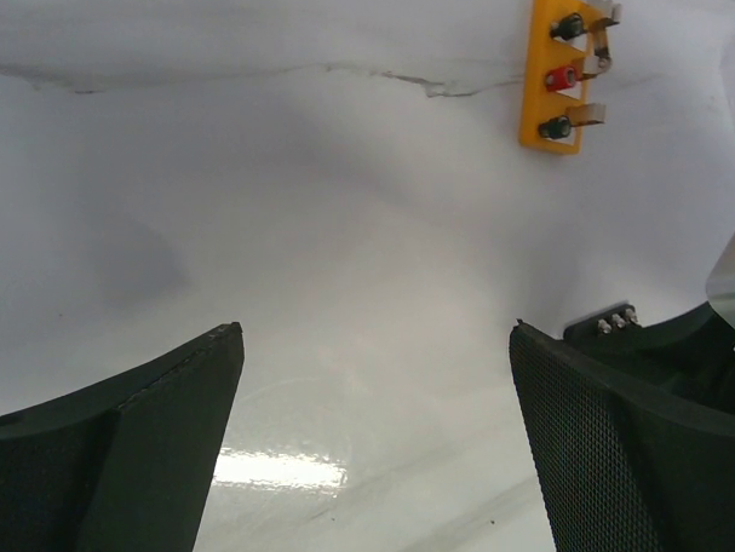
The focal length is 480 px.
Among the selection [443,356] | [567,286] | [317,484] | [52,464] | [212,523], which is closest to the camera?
[52,464]

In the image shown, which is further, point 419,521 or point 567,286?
point 567,286

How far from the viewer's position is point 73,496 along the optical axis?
0.234ft

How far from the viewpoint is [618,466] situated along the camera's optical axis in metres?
0.083

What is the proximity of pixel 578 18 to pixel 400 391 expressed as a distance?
19.5cm

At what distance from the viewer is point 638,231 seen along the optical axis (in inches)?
12.18

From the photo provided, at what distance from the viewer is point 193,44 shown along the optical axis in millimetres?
156

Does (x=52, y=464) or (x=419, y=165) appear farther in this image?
(x=419, y=165)

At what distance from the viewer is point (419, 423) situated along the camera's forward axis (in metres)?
0.232

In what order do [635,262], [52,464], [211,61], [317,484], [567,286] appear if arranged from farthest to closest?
[635,262] → [567,286] → [317,484] → [211,61] → [52,464]

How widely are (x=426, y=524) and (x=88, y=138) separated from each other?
0.755ft

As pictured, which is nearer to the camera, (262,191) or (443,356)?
(262,191)

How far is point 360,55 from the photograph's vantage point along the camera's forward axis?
0.187 m

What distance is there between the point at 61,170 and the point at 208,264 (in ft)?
0.173

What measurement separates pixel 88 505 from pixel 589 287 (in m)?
0.281

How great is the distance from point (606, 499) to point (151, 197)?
0.151 metres

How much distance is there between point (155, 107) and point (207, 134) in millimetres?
18

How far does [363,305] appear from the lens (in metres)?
0.205

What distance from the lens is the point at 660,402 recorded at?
8.4 cm

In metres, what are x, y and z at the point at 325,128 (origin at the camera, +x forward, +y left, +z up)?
(0.184, 0.016, 0.057)

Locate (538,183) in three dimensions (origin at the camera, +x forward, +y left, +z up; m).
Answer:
(0.251, -0.091, 0.050)

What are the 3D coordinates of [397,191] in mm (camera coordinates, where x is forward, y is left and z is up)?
(206, -13, 37)

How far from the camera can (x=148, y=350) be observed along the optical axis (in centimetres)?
16.4
